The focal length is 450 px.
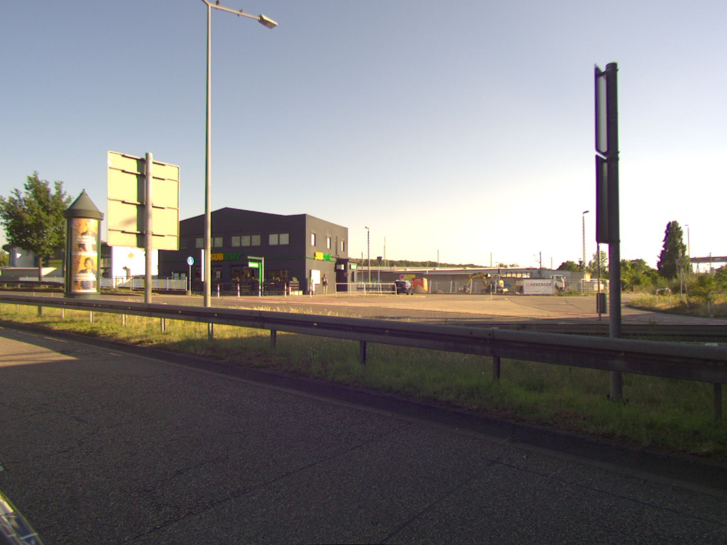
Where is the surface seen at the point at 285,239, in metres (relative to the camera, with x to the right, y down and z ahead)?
(-7.51, -3.06, 42.84)

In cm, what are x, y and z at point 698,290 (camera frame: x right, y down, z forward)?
(2048, 110, 2840)

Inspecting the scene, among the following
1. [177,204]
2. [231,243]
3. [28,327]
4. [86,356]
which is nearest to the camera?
[86,356]

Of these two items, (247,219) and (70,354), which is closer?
(70,354)

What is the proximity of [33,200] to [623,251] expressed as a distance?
45984 mm

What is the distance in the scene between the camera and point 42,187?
38.9m

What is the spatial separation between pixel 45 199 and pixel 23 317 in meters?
28.8

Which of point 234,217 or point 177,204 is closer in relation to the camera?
point 177,204

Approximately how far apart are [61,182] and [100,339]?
3729 cm

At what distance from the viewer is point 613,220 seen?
4.92 meters

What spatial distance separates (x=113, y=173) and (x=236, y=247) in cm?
3045

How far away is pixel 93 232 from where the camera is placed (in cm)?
2136

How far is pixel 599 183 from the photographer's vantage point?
15.5 ft

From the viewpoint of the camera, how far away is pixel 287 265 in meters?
42.4

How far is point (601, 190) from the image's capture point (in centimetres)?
479

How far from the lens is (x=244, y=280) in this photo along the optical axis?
165ft

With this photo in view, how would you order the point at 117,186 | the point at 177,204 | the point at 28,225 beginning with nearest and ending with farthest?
the point at 117,186
the point at 177,204
the point at 28,225

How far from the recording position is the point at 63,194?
39.5 metres

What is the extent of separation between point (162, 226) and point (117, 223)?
153 centimetres

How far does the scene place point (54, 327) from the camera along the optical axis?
12.1m

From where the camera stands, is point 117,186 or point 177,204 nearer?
point 117,186

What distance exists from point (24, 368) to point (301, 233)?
3530 cm

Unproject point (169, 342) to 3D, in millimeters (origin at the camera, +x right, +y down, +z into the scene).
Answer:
(-3769, 1316, 8697)
